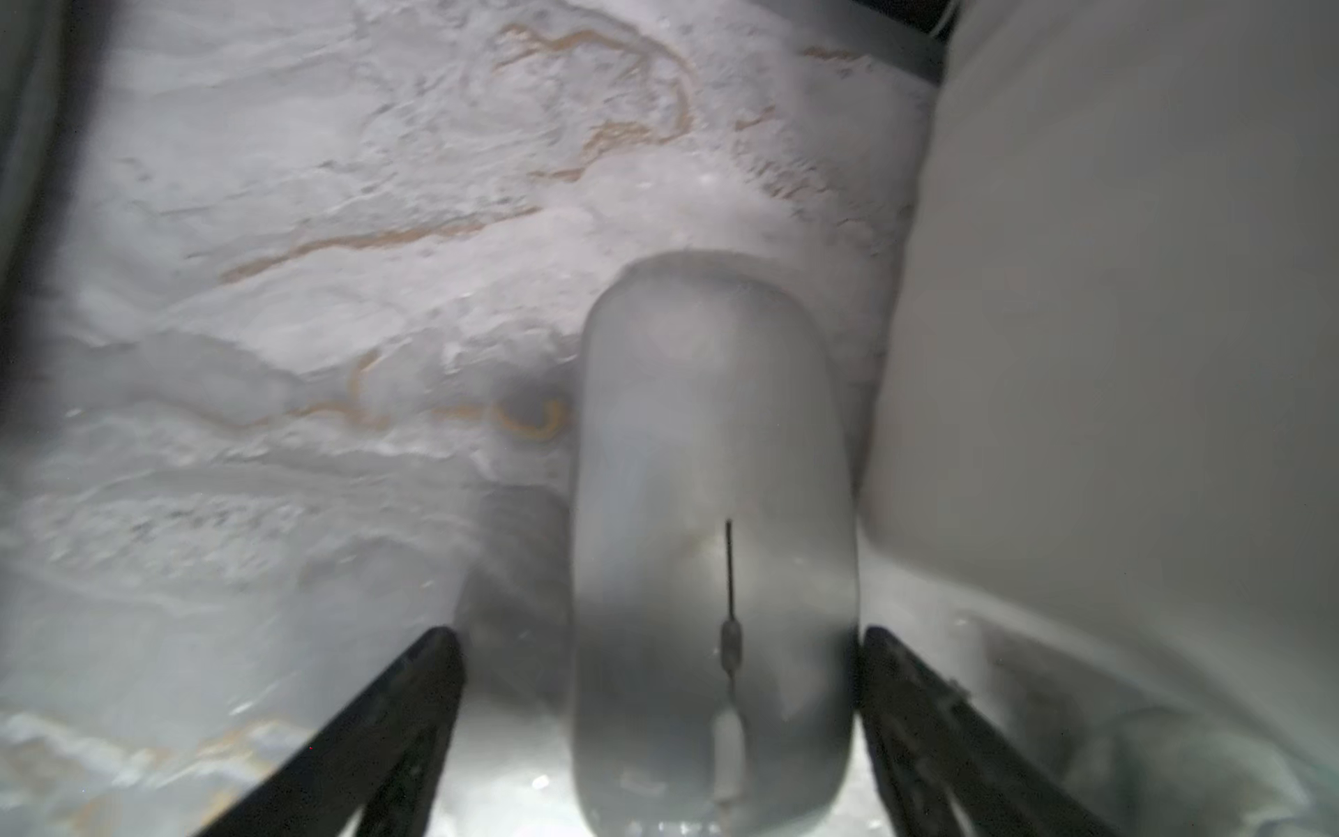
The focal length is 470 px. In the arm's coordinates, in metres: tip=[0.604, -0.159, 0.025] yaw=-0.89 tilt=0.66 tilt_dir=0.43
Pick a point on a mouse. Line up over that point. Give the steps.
Mouse: at (713, 545)
Spot straight below the gripper: (663, 669)
Offset right in the picture ≈ 0.006 m
Offset up in the picture ≈ 0.025 m
Picture right, in the arm's axes = (cos(yaw), sin(yaw)) = (cos(-0.89), sin(-0.89)) = (0.629, -0.777)
Picture up, in the arm's axes = (-sin(yaw), cos(yaw)) = (0.777, 0.629)
Move = offset right × picture right + offset up × picture up = 0.006 × (0.629, -0.777) + 0.025 × (0.777, 0.629) = (0.023, 0.011) m
Target = tip + move = (0.604, -0.159) + (0.023, 0.011) = (0.627, -0.148) m
Distance to move = √(0.023² + 0.011²) = 0.025 m
Already lined up (within 0.02 m)? 0.025 ≥ 0.02, so no
